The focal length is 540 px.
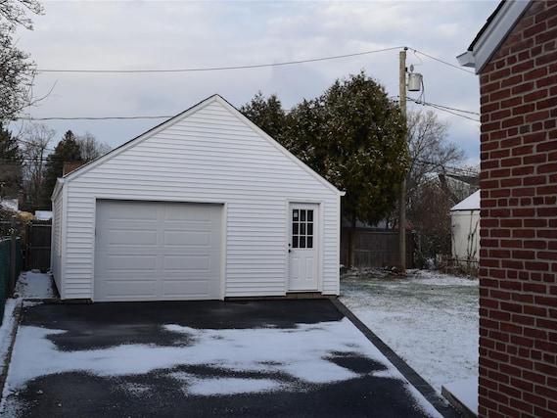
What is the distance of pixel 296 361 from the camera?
713 cm

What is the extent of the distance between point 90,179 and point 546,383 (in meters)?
9.97

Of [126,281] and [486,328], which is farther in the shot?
[126,281]

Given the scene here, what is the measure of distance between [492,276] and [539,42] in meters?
1.69

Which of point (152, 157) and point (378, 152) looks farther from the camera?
point (378, 152)

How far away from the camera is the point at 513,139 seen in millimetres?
3899

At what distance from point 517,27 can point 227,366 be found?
4.96m

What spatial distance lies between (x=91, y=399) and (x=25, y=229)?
14544 mm

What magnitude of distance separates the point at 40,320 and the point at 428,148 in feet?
100

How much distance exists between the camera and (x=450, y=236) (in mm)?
22481

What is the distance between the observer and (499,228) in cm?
403

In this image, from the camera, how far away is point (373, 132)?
63.6 ft

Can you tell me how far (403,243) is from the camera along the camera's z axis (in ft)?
66.0

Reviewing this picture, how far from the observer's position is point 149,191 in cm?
1185

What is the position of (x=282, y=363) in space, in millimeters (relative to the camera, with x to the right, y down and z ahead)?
(50, 2011, 7015)

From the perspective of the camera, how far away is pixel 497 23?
4050mm

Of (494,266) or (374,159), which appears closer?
(494,266)

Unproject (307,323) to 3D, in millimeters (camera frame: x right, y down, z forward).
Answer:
(539, 2107, 9937)

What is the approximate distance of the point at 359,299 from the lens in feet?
42.8

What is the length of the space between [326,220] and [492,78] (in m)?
9.30

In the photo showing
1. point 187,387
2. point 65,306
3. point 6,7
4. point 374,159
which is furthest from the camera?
point 374,159

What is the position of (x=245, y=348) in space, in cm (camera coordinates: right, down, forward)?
(-48, 202, 777)

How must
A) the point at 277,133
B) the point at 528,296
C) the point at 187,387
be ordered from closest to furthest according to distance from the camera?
1. the point at 528,296
2. the point at 187,387
3. the point at 277,133
